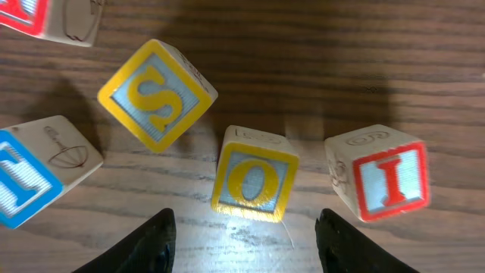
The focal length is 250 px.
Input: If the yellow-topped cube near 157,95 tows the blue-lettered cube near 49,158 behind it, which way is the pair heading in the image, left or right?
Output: right
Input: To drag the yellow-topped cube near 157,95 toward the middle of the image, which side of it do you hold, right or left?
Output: right
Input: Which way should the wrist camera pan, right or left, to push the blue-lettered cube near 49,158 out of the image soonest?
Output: right
